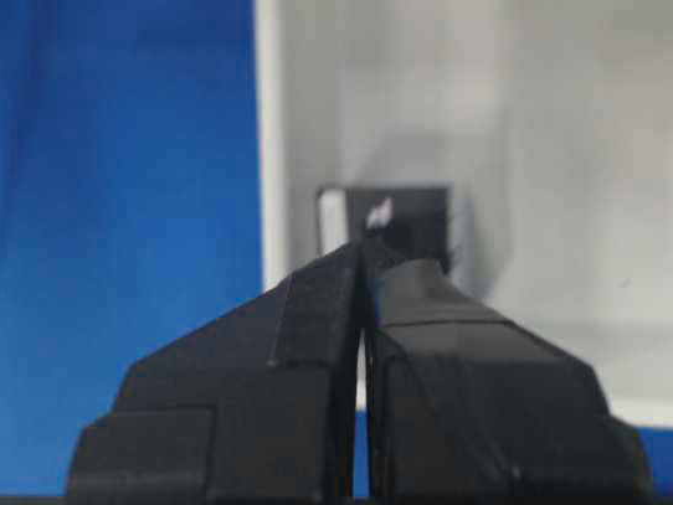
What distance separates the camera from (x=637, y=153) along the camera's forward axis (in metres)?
0.301

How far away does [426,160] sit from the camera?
0.320 m

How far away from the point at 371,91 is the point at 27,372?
8.07 inches

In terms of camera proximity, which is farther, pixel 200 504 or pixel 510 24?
pixel 510 24

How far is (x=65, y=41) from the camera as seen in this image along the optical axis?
0.356m

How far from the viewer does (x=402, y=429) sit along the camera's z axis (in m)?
0.084

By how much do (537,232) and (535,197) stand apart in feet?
0.044

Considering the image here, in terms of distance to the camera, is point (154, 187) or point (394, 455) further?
point (154, 187)

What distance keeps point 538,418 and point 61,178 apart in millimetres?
320

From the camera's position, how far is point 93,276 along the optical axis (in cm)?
36.1

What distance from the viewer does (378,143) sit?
324 mm

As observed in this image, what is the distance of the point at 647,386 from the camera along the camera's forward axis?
29.0cm

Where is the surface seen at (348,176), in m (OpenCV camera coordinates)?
(0.005, -0.031, 0.328)

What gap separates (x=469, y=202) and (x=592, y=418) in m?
0.242

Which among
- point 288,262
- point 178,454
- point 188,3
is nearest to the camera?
point 178,454

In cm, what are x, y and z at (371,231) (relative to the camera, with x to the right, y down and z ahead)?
(1.2, -0.7, 27.3)

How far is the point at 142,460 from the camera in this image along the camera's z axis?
0.258ft

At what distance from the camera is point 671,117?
29.8 cm

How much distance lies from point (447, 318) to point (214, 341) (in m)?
0.030

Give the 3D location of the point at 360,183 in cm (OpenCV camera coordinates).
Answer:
(1.0, -2.8, 32.7)

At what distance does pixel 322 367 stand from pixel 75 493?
3.0 centimetres

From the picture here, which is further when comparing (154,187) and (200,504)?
(154,187)

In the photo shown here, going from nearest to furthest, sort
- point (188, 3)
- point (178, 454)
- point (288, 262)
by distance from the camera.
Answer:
point (178, 454) < point (288, 262) < point (188, 3)
